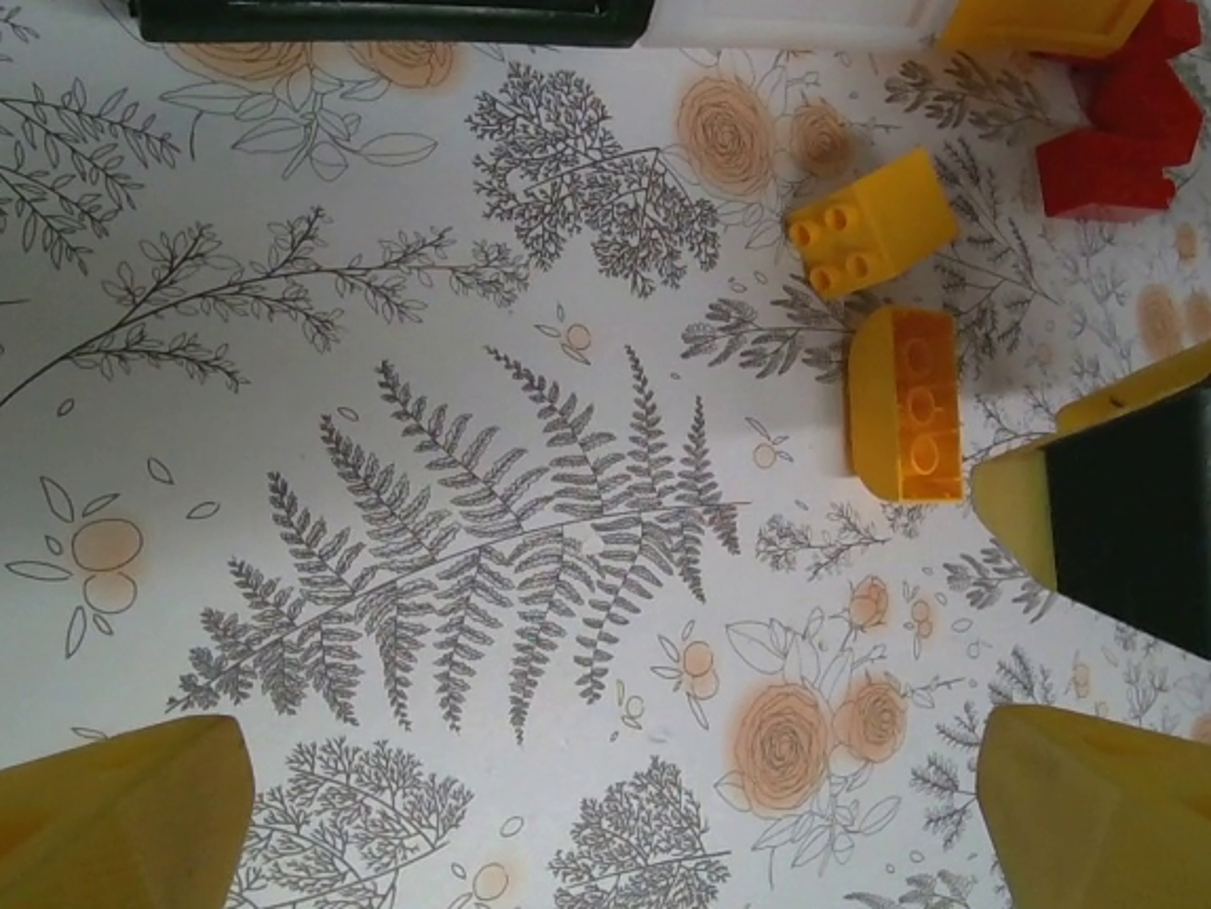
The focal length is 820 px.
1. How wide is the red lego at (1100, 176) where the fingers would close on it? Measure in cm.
3.6
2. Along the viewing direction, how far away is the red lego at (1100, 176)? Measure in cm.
33.8
